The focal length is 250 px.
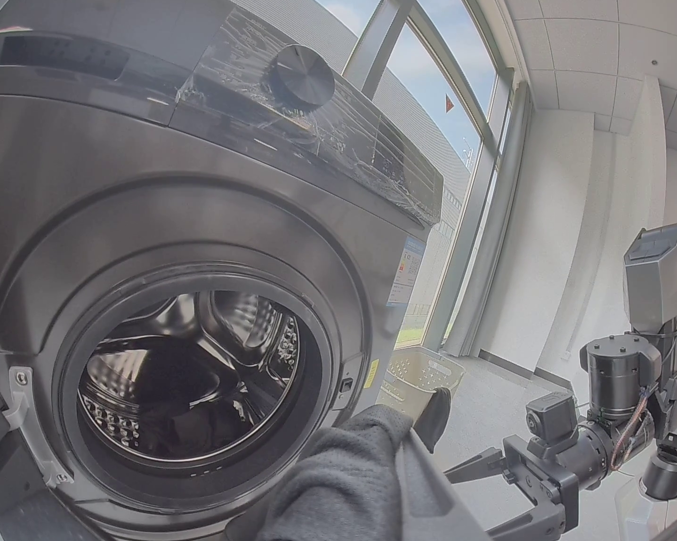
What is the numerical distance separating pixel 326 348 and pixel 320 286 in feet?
0.276

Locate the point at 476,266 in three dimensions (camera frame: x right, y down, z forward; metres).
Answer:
(1.210, -0.051, 1.950)

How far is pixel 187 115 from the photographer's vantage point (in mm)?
146

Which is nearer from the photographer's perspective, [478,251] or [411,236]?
[411,236]

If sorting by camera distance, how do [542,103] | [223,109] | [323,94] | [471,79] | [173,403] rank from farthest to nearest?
[542,103] → [471,79] → [173,403] → [323,94] → [223,109]

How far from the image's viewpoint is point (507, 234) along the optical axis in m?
1.983

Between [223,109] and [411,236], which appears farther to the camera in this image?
[411,236]

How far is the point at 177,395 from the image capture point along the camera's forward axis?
0.451m

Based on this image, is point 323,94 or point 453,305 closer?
point 323,94

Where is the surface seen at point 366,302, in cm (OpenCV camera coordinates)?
(3.8, 4.4, 33.0)

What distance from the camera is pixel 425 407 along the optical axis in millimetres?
570

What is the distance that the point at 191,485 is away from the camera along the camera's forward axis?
0.237 meters

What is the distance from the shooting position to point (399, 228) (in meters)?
0.328

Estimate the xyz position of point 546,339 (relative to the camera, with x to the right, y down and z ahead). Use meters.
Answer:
(1.899, 0.612, 1.680)

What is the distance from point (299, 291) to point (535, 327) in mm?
2420

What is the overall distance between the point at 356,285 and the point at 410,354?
25.95 inches

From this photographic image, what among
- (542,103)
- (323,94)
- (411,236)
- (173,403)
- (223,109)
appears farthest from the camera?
(542,103)

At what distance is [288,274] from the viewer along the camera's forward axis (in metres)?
0.248

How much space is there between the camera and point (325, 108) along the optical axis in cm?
20.9

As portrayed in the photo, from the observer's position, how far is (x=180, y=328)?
17.44 inches

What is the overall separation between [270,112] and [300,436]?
392mm

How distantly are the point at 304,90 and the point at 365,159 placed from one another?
97 mm

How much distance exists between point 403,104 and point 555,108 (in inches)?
85.43
